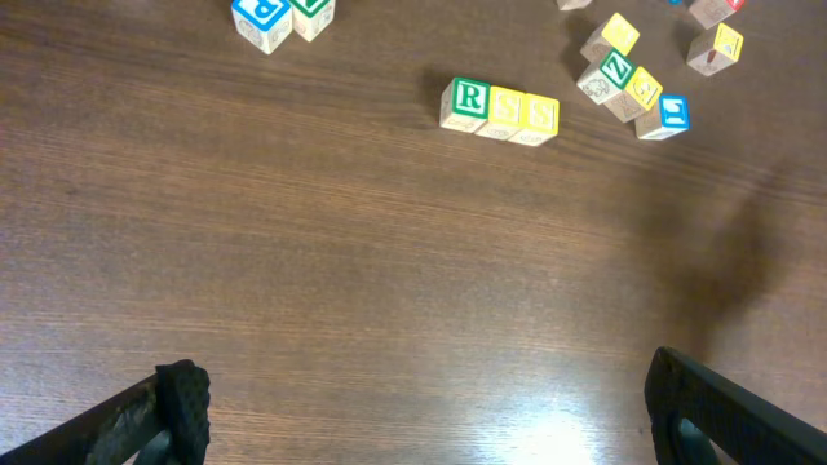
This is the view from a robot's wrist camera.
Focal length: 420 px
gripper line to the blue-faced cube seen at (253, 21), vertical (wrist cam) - 7.7 centimeters up
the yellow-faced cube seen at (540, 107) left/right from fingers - 10.3 centimeters to the right
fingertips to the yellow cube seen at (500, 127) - 27.7 centimeters
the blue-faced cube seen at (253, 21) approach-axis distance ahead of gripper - 25.2 centimeters
